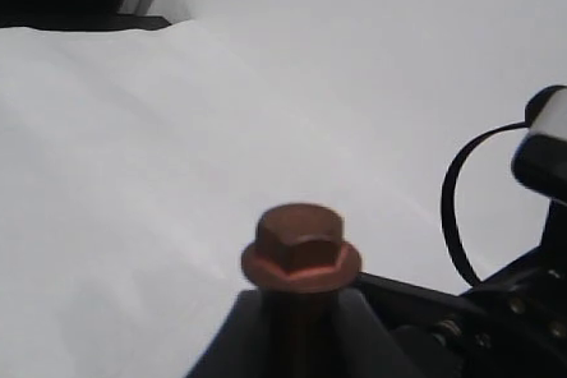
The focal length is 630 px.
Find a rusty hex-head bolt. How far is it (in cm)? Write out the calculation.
Position in the image: (299, 254)
Endpoints: (247, 248), (354, 248)
Size in the image = 354 - 247 = 107 px
Physical size ~ 1.8 cm
Depth = focal length * physical size / size in the image = 630 * 1.8 / 107 = 10.6 cm
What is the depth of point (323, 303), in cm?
10.3
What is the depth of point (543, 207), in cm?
69.2
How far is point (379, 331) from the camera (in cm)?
9.7
